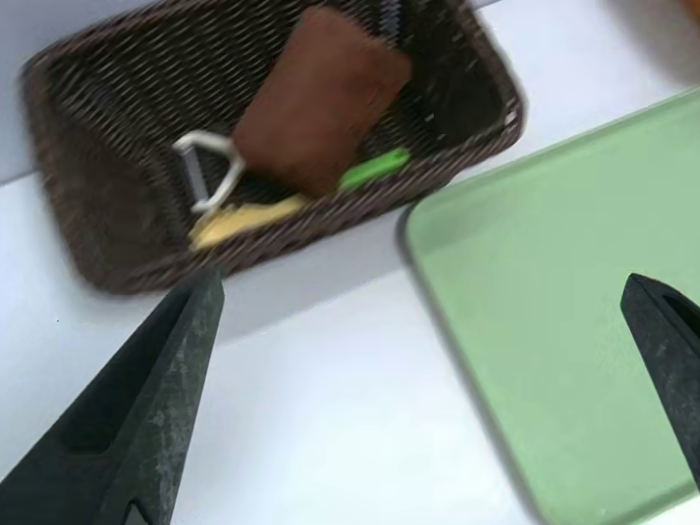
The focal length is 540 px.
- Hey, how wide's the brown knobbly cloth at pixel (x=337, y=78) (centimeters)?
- Maybe 7.9 cm.
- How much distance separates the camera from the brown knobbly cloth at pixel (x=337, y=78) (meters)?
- The camera is 0.372 m from the brown knobbly cloth at pixel (x=337, y=78).
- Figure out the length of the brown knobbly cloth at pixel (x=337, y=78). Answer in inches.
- Maybe 4.8 in.
